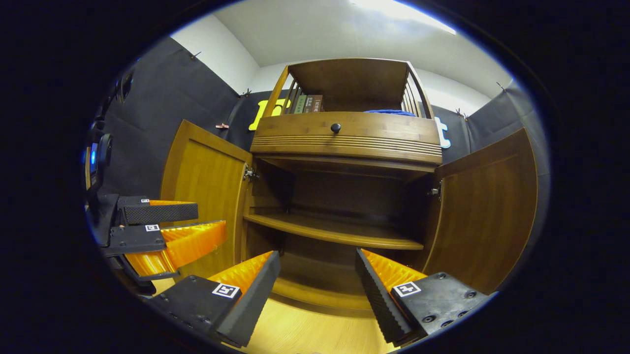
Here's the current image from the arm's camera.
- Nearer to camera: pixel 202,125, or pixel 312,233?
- pixel 312,233
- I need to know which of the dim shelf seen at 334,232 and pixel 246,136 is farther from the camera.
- pixel 246,136
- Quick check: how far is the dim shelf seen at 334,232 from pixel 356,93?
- 30.9 inches
